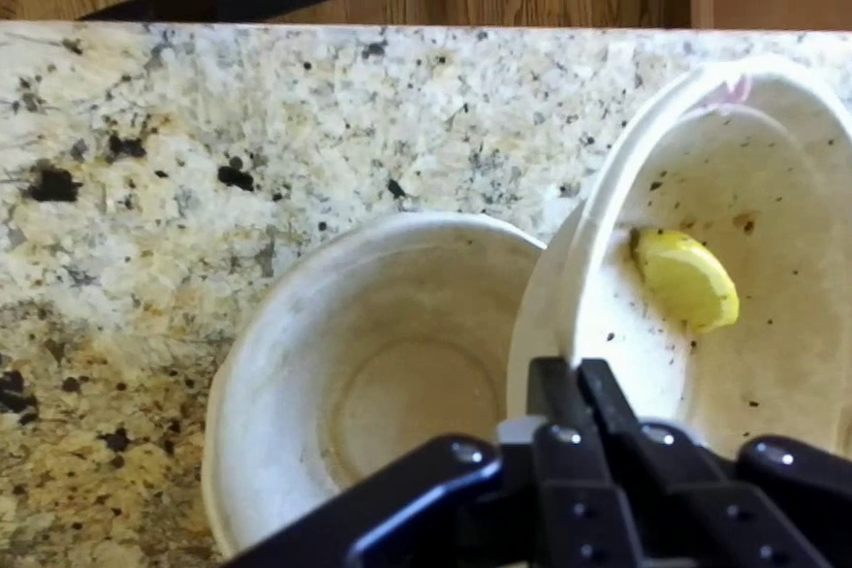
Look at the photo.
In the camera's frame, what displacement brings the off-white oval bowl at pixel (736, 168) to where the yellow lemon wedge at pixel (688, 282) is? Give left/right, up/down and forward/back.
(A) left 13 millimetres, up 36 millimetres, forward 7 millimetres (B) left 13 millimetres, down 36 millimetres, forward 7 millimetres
B
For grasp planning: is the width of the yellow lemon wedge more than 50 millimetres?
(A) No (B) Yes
A
